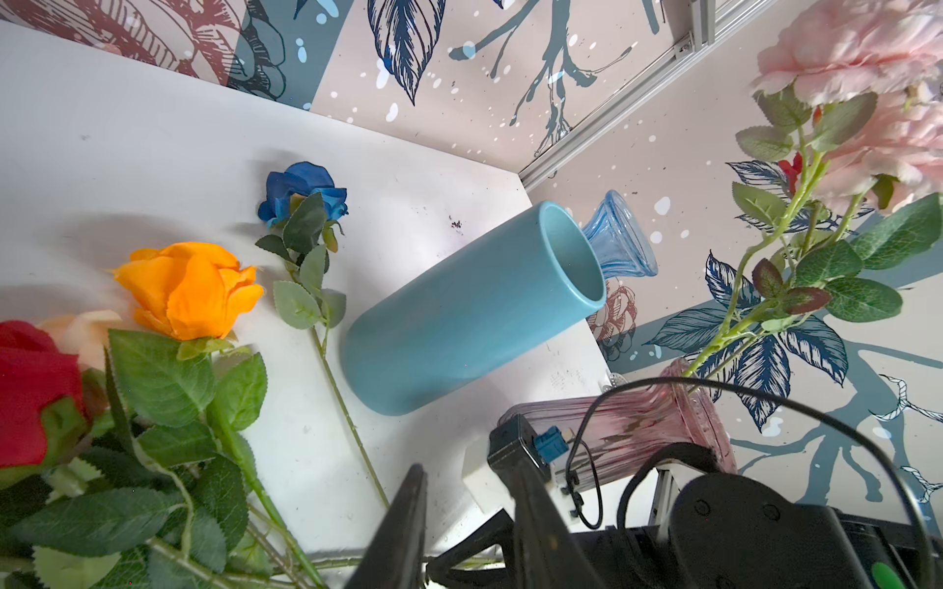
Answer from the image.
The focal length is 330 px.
**From the camera's view, is the claim 'the blue rose at x=306, y=178 is not right of the blue ceramic vase at x=518, y=285' mistaken?**
no

**If the leaf at x=165, y=387 is to end up where the blue ceramic vase at x=518, y=285 is now, must it go left or right in the camera view?**
right

**If this scene were split into depth-ordered layers for compositing, would the layer for the leaf at x=165, y=387 sit above the layer for the blue rose at x=306, y=178?**
yes

**If the blue rose at x=306, y=178 and the smoky pink vase at x=643, y=420 traded places, would the blue rose at x=306, y=178 end up to the right or left of the smoky pink vase at x=643, y=420?**
right

**Were the leaf at x=165, y=387 dragged directly toward the gripper, would it drift left or right in this view?**
right

**If the gripper moved left, as seen from its wrist camera, would that carry it toward the smoky pink vase at x=643, y=420?**
no

